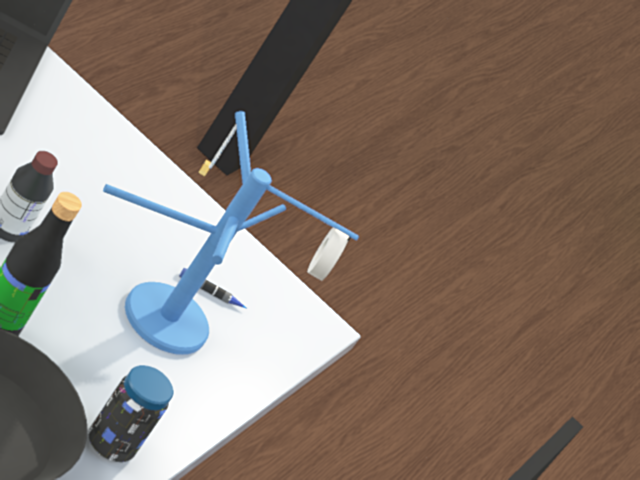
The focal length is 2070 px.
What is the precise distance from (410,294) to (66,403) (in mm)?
1980

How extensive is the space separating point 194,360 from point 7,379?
0.284m

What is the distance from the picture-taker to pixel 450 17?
524.9cm

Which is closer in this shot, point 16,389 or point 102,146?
point 16,389

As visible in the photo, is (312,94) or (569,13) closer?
(312,94)

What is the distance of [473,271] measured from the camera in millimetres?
4503

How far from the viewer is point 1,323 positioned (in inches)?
95.54

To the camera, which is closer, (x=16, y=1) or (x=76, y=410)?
(x=76, y=410)

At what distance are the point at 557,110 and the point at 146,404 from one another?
297.8cm

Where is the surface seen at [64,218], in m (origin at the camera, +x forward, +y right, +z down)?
(2.343, -0.289, -0.024)

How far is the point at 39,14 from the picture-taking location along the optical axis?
2.909 meters

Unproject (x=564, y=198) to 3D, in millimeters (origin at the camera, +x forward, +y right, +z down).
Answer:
(4906, 579, -98)

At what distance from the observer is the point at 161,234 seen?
276.9 cm

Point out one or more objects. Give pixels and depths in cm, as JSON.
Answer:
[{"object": "bottle", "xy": [26, 196], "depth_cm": 255.9}]

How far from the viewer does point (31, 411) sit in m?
2.412

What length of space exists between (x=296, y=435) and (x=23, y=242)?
5.032 feet

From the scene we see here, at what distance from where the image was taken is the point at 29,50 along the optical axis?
2890 millimetres

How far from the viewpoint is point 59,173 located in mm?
2752
